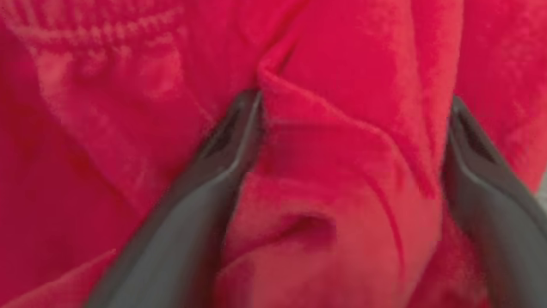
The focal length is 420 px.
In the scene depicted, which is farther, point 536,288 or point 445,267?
point 445,267

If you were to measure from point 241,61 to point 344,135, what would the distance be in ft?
0.115

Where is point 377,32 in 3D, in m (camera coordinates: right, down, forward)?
(0.022, -0.026, 0.084)

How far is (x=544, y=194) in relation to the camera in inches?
3.51

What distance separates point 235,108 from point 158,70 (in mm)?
18

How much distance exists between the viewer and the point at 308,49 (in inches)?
3.70

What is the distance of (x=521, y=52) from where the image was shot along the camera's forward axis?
3.45 inches

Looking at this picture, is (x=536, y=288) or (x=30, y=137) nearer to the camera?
(x=536, y=288)

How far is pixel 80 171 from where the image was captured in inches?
4.04

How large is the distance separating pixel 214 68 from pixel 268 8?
2.1 centimetres

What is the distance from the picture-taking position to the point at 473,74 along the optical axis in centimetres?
9.3

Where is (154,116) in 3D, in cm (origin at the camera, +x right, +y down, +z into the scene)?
(-2.6, -0.9, 9.7)

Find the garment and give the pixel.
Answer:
(129, 9)

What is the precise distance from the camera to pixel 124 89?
0.305 feet

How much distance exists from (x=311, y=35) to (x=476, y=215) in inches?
2.05

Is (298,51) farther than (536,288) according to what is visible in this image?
Yes

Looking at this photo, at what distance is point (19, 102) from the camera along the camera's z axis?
0.100 meters

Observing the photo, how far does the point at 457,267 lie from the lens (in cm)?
8.4
